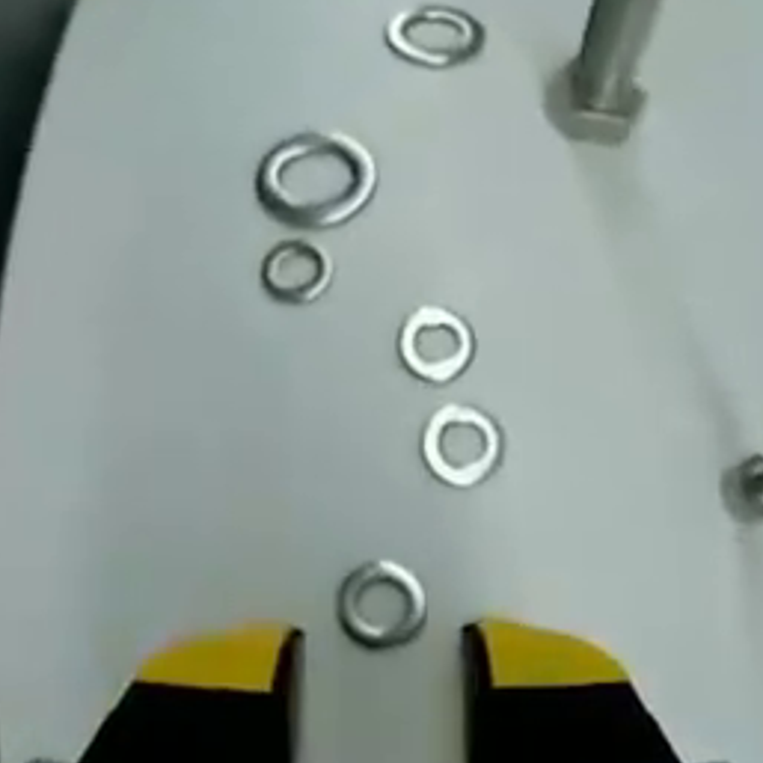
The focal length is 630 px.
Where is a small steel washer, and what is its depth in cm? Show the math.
Location: (381, 574)
Opposite edges: (339, 605), (426, 605)
Apparent span = 426 - 339 = 87 px
Real span ~ 1.9 cm
Depth = focal length * real span / apparent span = 630 * 1.9 / 87 = 13.8 cm
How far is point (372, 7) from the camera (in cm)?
22.1
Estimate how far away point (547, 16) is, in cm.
21.5
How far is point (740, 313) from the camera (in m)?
0.15
